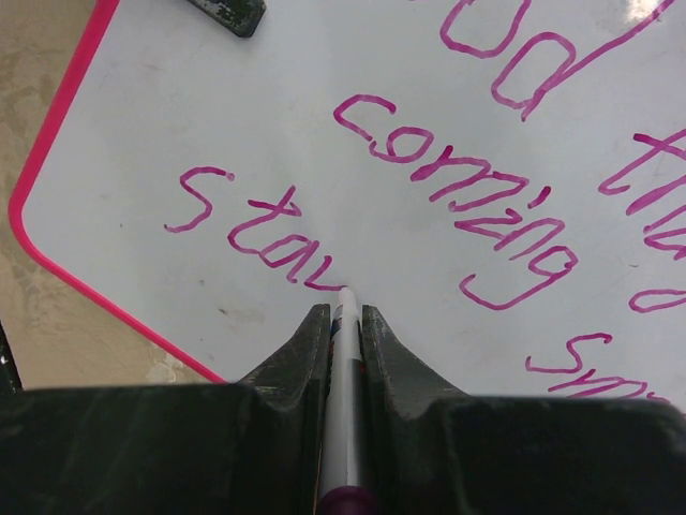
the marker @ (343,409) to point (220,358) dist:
6 inches
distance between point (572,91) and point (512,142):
1 inch
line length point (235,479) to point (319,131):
5 inches
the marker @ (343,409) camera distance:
3 inches
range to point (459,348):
7 inches
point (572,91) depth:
5 inches
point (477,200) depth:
6 inches
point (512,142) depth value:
6 inches
